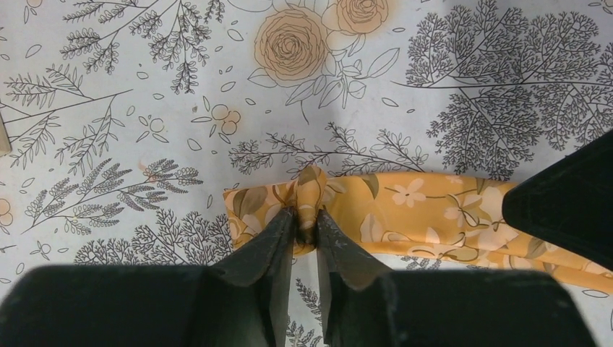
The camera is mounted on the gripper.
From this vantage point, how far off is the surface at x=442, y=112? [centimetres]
15.5 cm
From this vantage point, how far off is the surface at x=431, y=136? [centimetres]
15.5 cm
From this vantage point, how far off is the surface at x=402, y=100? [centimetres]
15.7 cm
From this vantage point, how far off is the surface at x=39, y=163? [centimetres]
17.8 cm
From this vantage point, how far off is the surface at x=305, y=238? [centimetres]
14.1 cm
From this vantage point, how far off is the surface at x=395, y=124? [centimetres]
15.7 cm
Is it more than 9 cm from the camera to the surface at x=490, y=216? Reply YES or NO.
YES
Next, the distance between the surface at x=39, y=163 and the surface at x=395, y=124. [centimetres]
20.2 cm
